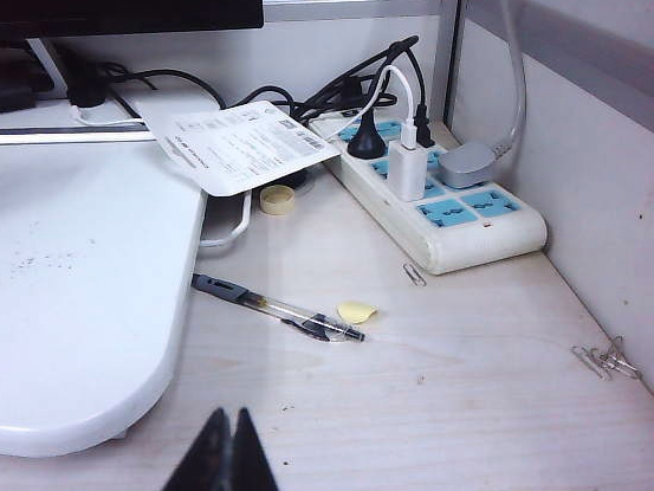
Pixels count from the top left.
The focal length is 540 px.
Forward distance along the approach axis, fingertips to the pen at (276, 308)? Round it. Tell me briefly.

Something like 0.22 m.

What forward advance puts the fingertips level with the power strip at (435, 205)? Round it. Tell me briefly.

The power strip at (435, 205): 0.30 m.

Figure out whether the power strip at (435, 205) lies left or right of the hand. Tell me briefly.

Easy: right.

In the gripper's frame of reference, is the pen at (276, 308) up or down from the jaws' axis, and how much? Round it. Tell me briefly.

Move the gripper 0.17 m down.

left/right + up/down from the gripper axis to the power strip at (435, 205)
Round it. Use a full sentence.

Move the gripper 0.12 m to the right and 0.13 m down.

